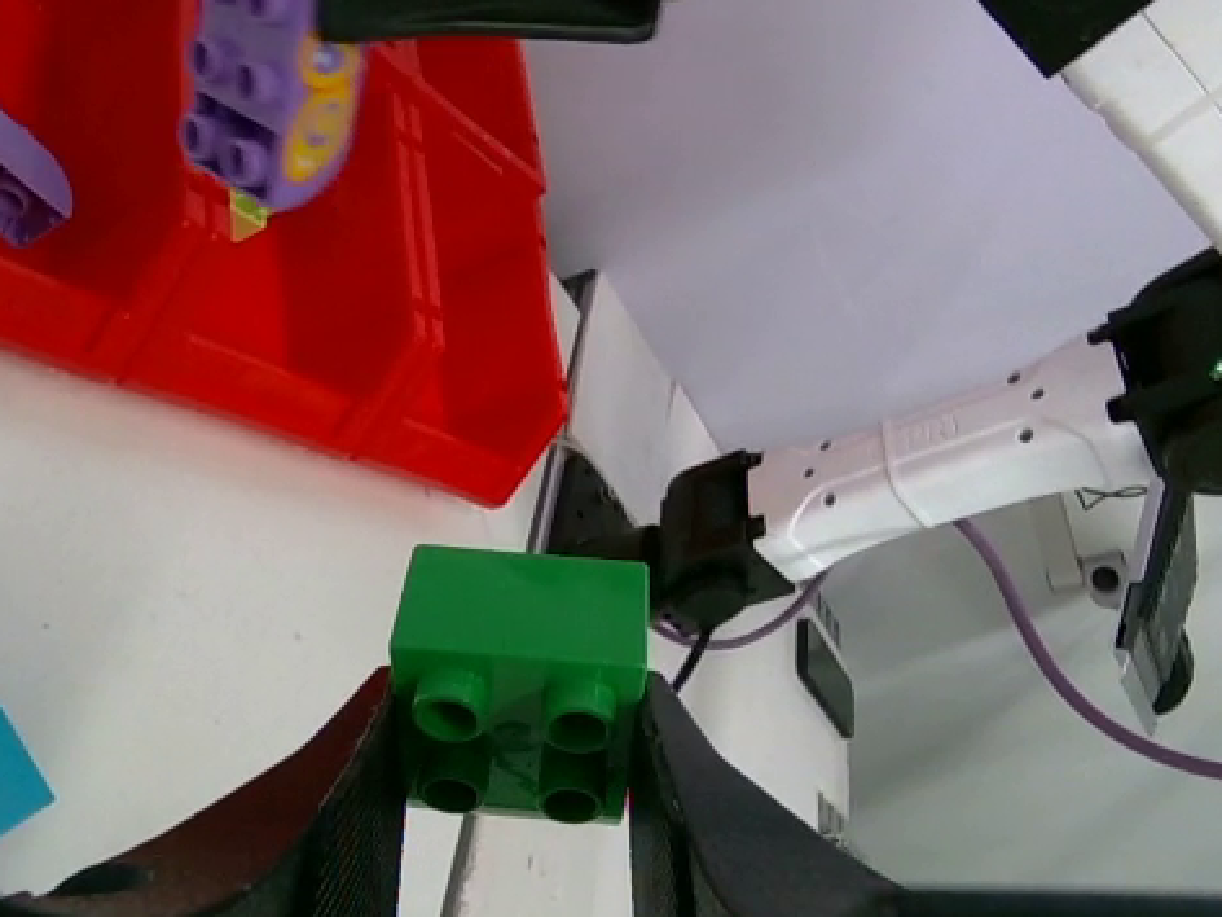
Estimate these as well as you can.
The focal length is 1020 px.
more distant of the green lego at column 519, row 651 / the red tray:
The red tray.
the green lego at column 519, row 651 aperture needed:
31mm.
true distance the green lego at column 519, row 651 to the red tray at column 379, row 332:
358mm.
